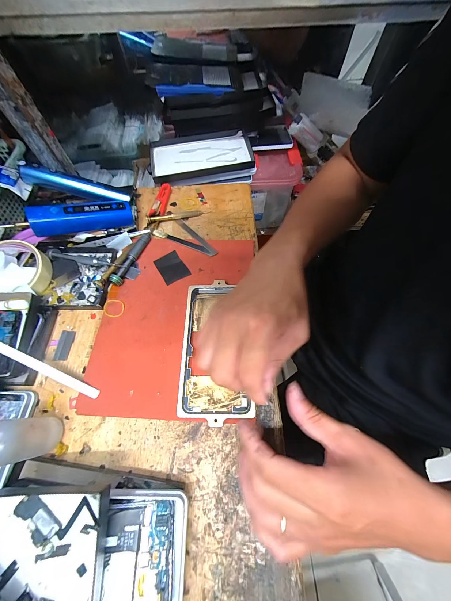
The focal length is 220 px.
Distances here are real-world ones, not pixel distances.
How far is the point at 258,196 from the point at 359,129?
0.231 m

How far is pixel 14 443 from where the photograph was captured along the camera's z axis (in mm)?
193

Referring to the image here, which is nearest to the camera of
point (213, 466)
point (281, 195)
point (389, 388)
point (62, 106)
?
point (213, 466)

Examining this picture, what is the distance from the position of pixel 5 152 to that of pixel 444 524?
68.3 cm

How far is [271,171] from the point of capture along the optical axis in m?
0.484

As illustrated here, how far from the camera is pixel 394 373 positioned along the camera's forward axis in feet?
0.919

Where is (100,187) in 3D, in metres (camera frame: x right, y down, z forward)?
(-0.198, -0.178, 0.353)

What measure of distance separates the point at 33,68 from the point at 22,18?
0.459 meters

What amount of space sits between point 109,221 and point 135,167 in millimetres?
307

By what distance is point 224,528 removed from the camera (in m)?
0.210

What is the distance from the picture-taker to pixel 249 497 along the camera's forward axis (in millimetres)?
188

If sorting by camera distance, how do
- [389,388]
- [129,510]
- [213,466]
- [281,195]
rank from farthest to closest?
1. [281,195]
2. [389,388]
3. [213,466]
4. [129,510]

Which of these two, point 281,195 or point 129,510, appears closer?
point 129,510

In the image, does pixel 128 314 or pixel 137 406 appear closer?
pixel 137 406

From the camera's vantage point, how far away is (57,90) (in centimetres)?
57.6

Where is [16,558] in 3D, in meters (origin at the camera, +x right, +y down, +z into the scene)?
(-0.158, 0.196, 0.170)

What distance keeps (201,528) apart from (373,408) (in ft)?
0.891

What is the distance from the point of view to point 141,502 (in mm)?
194

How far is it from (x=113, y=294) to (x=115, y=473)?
208 millimetres

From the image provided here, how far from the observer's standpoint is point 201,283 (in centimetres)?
31.8

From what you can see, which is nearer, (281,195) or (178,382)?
(178,382)

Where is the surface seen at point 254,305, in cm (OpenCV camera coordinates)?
(2.4, 0.4, 18.4)

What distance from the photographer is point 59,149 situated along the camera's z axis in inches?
13.17
